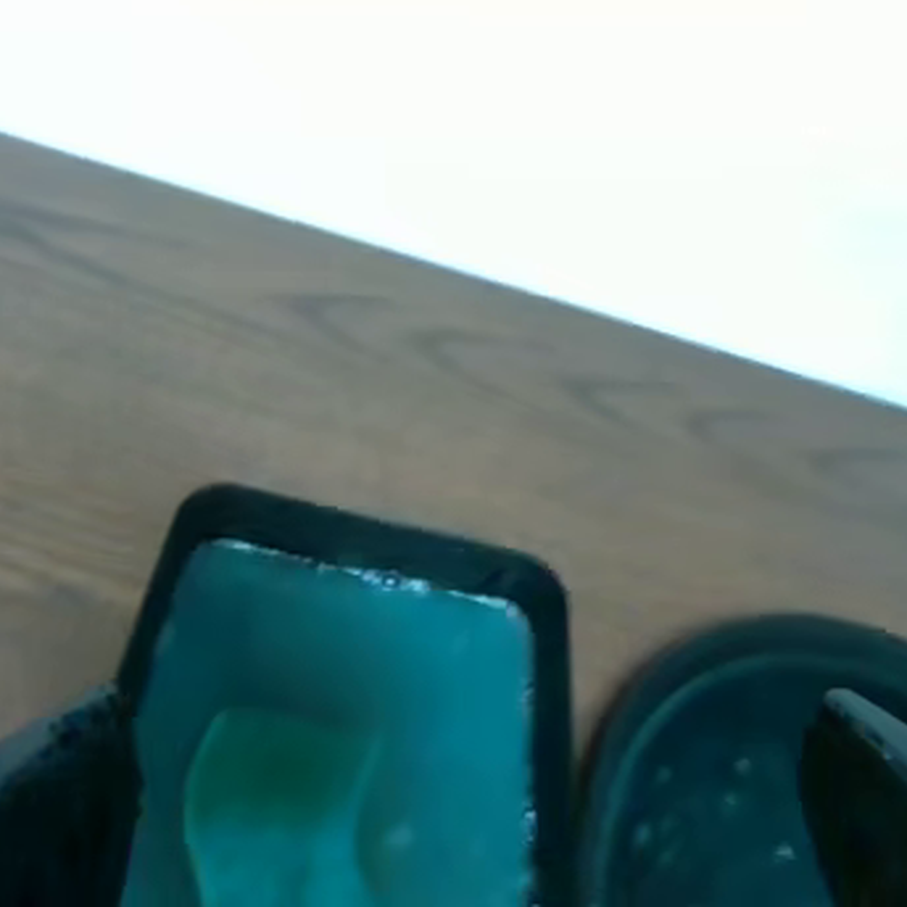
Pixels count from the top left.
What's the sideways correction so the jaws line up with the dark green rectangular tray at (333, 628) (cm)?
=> left: 6.4 centimeters
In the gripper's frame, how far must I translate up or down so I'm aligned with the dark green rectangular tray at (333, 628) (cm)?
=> down: 18.4 centimeters
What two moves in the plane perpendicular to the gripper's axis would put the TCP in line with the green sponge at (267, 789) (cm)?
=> left: 7.5 centimeters, down: 18.4 centimeters
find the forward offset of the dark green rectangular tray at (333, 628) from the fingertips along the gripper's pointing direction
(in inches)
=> approx. 9.7 inches
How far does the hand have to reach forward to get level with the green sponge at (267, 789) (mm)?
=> approx. 154 millimeters
